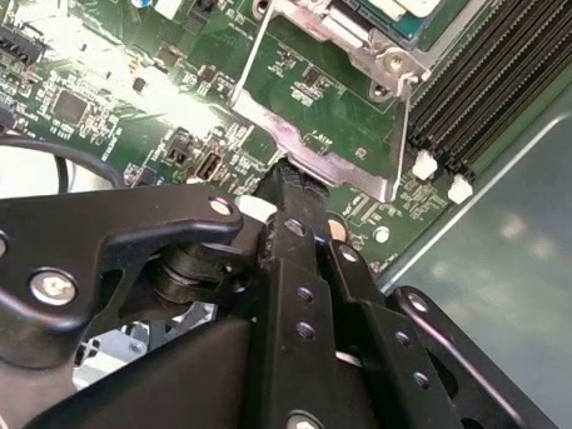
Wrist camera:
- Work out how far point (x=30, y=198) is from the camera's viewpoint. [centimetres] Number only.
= 8.4
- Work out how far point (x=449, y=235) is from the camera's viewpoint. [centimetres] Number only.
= 22.6
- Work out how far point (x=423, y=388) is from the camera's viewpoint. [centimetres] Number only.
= 8.4
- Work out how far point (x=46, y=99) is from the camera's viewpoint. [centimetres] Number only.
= 19.2
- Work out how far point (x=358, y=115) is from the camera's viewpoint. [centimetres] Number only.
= 20.6
